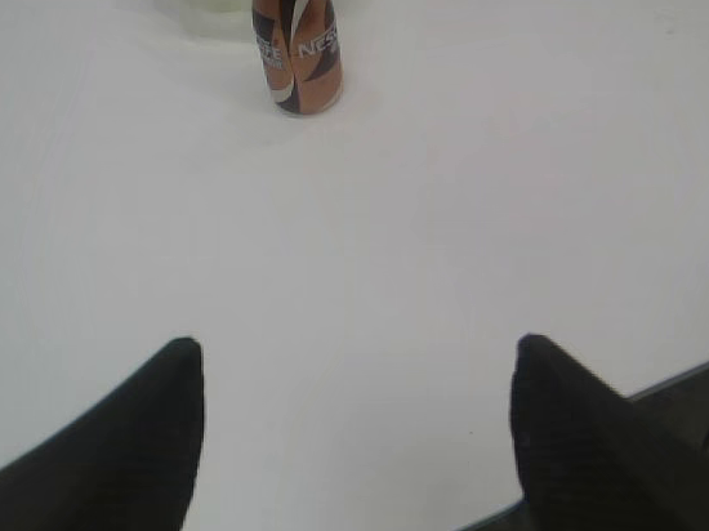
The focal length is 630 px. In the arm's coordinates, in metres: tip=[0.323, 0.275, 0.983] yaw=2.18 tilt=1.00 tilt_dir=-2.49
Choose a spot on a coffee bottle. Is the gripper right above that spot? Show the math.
Coffee bottle: at (298, 43)
Going straight down, the gripper lands: below the picture
Error right in the picture ≈ -0.048 m
Error up in the picture ≈ 0.302 m
Picture right, in the arm's axes = (cos(yaw), sin(yaw)) = (cos(2.18), sin(2.18)) = (-0.572, 0.820)
Picture up, in the arm's axes = (-sin(yaw), cos(yaw)) = (-0.820, -0.572)
Move = error right × picture right + error up × picture up = -0.048 × (-0.572, 0.820) + 0.302 × (-0.820, -0.572) = (-0.220, -0.212) m
New position = tip + move = (0.323, 0.275) + (-0.220, -0.212) = (0.103, 0.063) m
Distance to move = √((-0.220)² + (-0.212)²) = 0.306 m
Lined up (within 0.02 m)? 0.306 ≥ 0.02, so no
